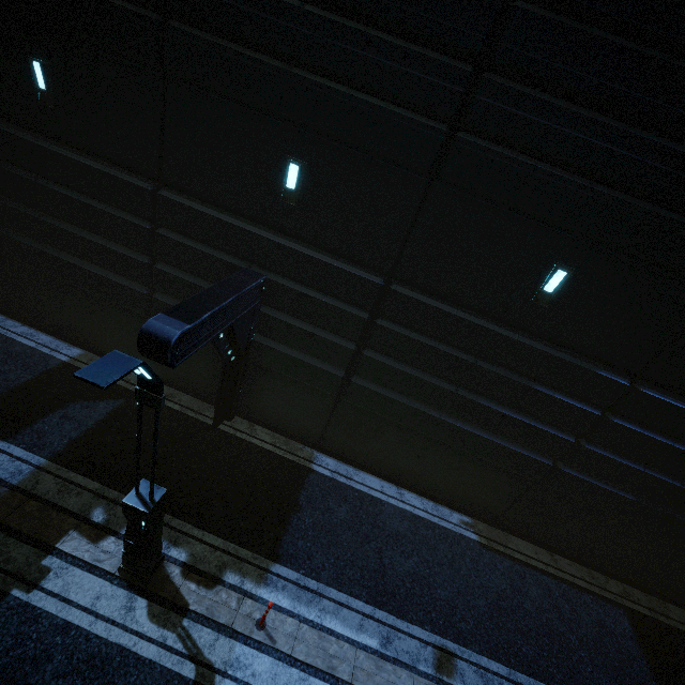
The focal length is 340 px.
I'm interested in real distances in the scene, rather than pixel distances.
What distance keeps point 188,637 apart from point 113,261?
8.86 metres

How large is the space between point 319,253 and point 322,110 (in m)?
2.78

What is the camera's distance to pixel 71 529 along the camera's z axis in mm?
7043

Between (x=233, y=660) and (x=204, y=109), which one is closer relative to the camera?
(x=233, y=660)

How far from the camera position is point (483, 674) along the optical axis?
7289 millimetres

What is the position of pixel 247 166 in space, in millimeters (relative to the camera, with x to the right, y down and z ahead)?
(-2111, -3924, 7633)

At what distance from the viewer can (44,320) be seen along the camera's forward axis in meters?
11.2

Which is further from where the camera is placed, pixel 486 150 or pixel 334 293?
pixel 334 293

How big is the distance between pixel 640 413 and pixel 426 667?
23.9 ft

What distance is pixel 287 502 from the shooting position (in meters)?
9.08

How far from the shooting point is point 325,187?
746 centimetres

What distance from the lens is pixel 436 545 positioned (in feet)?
31.0

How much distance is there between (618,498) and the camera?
9055 millimetres

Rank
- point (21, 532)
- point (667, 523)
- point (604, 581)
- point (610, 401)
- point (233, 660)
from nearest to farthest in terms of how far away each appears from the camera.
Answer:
point (233, 660), point (21, 532), point (610, 401), point (667, 523), point (604, 581)

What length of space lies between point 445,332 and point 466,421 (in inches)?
105

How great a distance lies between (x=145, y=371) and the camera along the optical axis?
4.00 metres

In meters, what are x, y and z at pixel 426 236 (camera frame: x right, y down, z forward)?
(1.83, -2.32, 7.45)

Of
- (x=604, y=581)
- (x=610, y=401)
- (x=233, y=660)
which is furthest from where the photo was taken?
(x=604, y=581)

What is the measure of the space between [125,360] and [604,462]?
10.7 metres

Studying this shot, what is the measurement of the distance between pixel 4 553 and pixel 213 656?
4.35m

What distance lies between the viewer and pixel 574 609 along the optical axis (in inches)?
362

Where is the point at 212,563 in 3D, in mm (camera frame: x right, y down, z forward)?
(-2800, 4759, 7375)

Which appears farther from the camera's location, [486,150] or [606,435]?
[606,435]
